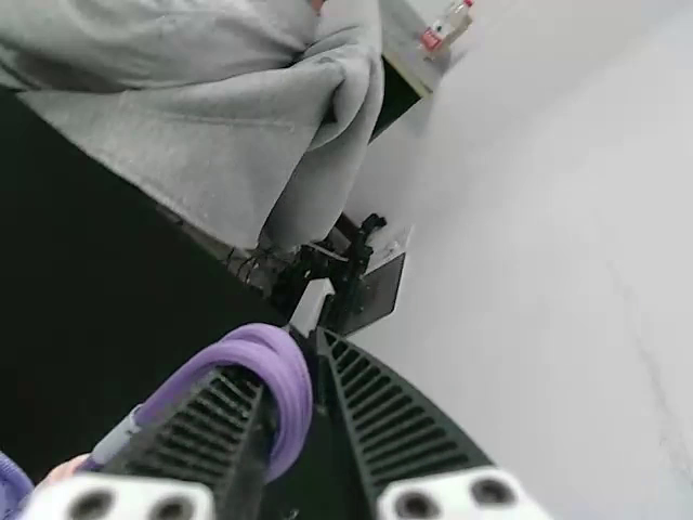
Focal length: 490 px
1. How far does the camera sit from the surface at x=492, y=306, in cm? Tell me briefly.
86.7 centimetres from the camera.
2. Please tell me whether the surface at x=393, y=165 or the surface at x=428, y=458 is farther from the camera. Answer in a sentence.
The surface at x=393, y=165, it's more distant.
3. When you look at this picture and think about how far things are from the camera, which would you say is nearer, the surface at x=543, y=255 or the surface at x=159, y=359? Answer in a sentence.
Pretty sure it's the surface at x=159, y=359.
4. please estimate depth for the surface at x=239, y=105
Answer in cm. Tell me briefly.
52.4 centimetres.
